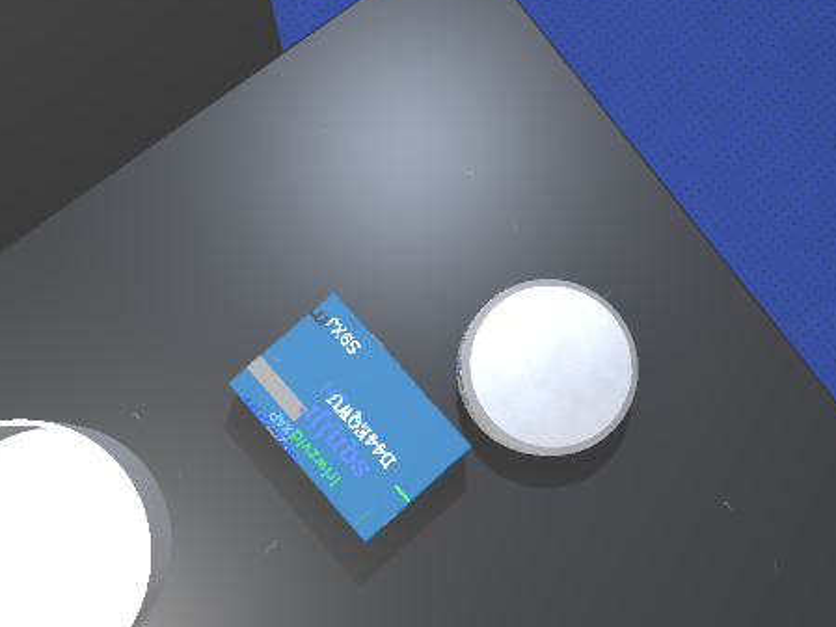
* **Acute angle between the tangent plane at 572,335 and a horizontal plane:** 0 degrees
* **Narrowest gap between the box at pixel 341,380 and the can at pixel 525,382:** 12mm
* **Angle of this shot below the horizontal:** 83 degrees
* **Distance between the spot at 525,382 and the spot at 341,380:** 88mm
